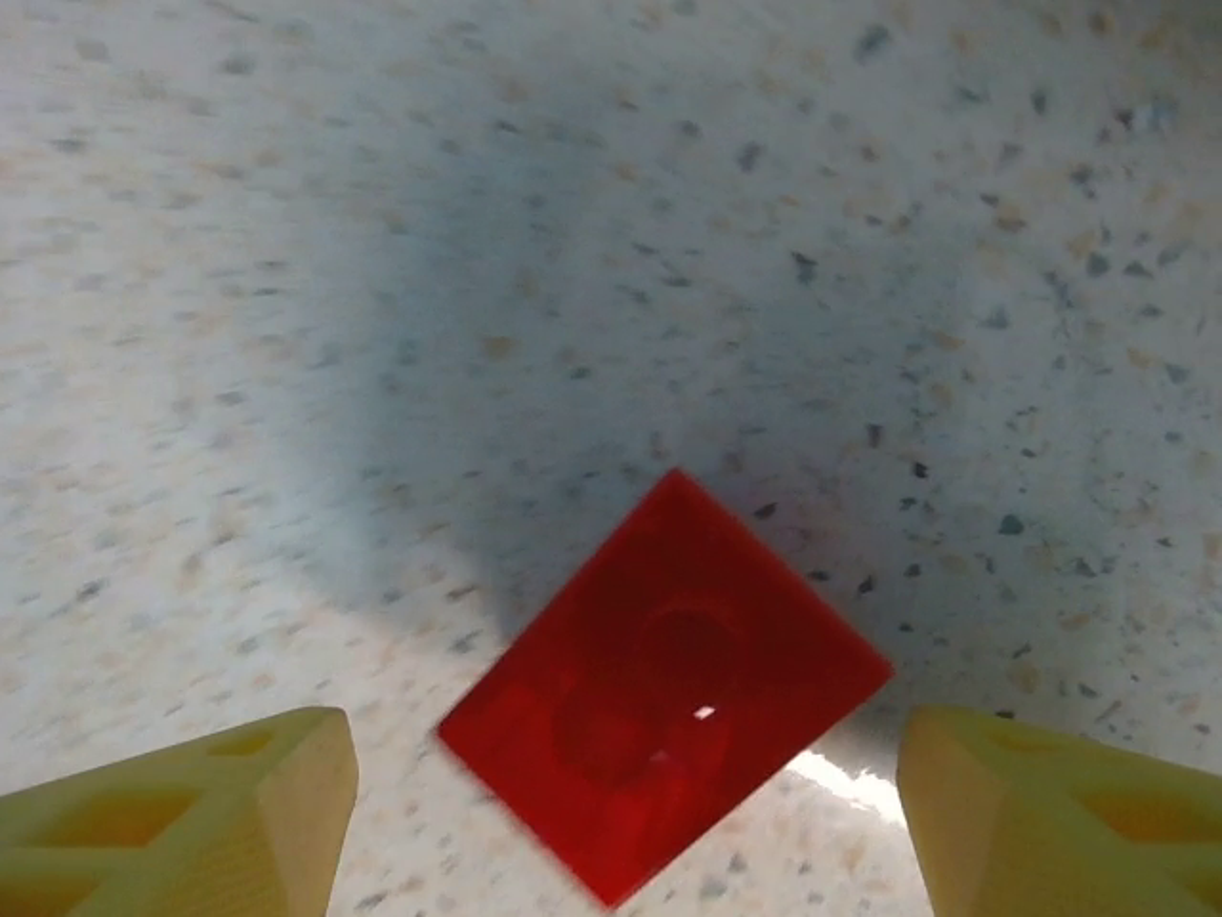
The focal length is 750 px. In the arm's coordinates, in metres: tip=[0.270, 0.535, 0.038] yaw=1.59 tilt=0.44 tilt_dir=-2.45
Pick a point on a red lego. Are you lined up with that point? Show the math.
Red lego: at (665, 679)
Where the gripper would land: (624, 743)
Gap right in the picture ≈ 0.006 m
Gap up in the picture ≈ 0.012 m
Picture right, in the arm's axes = (cos(yaw), sin(yaw)) = (cos(1.59), sin(1.59)) = (-0.019, 1.000)
Picture up, in the arm's axes = (-sin(yaw), cos(yaw)) = (-1.000, -0.019)
Move = gap right × picture right + gap up × picture up = 0.006 × (-0.019, 1.000) + 0.012 × (-1.000, -0.019) = (-0.012, 0.006) m
Target = tip + move = (0.270, 0.535) + (-0.012, 0.006) = (0.258, 0.541) m
Length of the move = √((-0.012)² + 0.006²) = 0.013 m
Lined up (within 0.02 m)? 0.013 < 0.02, so yes
